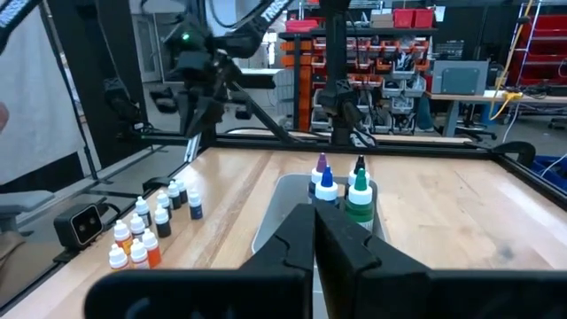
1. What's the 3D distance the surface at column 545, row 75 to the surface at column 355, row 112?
4.22 m
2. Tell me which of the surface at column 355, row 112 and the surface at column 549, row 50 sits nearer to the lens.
the surface at column 355, row 112
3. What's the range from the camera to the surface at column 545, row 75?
3.50 m
